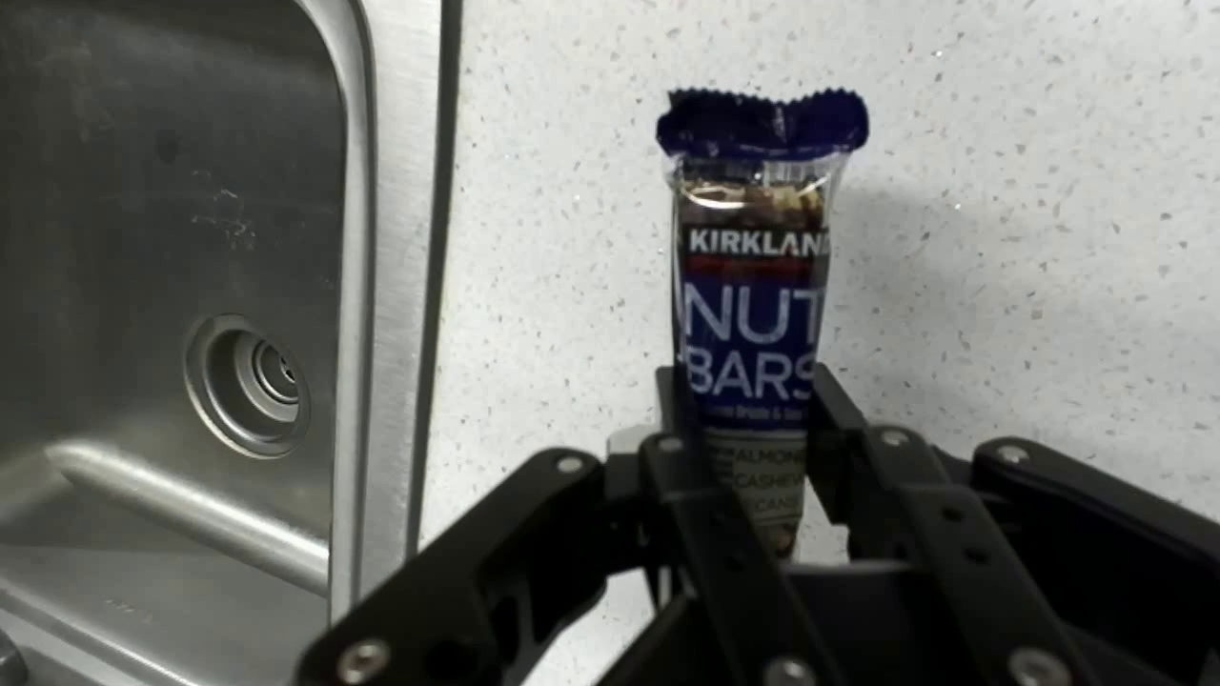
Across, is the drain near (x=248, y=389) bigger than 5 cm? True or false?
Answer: True.
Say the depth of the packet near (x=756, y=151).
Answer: About 14.7 cm.
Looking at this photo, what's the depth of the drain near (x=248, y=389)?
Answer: The drain near (x=248, y=389) sits about 51.8 cm away.
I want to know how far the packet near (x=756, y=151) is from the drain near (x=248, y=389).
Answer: That's roughly 48.3 cm.
